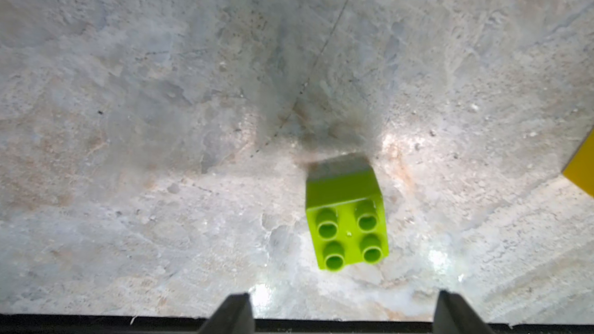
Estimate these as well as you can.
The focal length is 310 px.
(1) What's the planar correction from the current tool axis to the loose lime green brick at (x=347, y=220)? I need it in mm.
Solution: right: 2mm, then up: 2mm
(2) In the direction the gripper is pointing, how far off is the loose lime green brick at (x=347, y=220)? I need it in mm.
Solution: about 34mm
